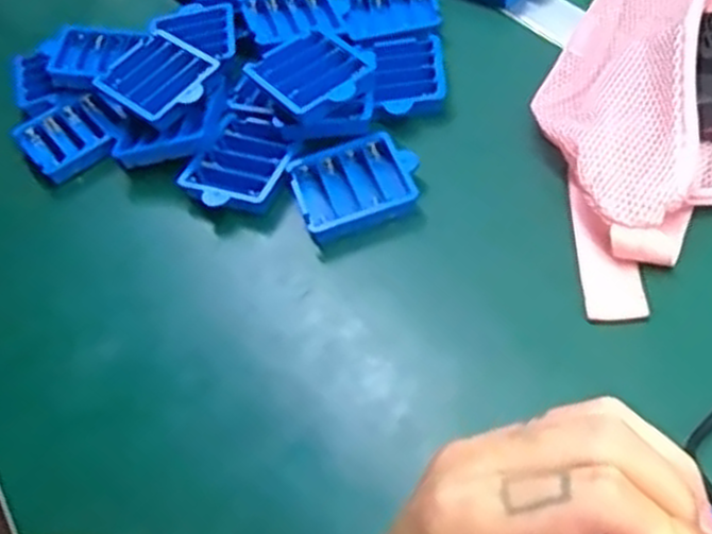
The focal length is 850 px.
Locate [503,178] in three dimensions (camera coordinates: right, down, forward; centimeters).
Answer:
(9.0, -5.4, 51.4)

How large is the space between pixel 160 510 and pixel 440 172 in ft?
0.83

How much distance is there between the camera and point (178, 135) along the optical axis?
0.55 m

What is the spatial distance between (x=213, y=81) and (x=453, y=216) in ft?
0.62

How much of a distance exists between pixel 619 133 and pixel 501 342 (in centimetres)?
14.4

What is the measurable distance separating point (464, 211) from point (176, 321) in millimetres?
180

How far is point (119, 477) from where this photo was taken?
0.43 m

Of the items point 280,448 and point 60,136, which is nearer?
point 280,448

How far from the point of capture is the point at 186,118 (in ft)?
1.80

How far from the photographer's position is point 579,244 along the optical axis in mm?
475

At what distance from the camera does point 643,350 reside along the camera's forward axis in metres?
0.43

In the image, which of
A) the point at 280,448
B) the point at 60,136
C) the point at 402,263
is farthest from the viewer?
the point at 60,136

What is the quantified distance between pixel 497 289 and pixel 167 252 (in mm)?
201

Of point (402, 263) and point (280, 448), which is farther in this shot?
point (402, 263)

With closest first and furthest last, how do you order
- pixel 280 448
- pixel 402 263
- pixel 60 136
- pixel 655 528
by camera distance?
1. pixel 655 528
2. pixel 280 448
3. pixel 402 263
4. pixel 60 136

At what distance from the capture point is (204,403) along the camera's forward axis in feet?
1.48

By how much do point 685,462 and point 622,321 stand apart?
7.42 inches

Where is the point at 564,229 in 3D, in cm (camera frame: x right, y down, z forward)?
(11.9, -2.2, 48.4)

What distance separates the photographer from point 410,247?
50.8 centimetres

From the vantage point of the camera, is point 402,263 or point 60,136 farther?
point 60,136

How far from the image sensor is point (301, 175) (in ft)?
1.75

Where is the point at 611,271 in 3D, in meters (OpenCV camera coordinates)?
(0.138, 0.002, 0.462)

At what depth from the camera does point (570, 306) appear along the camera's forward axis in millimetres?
455
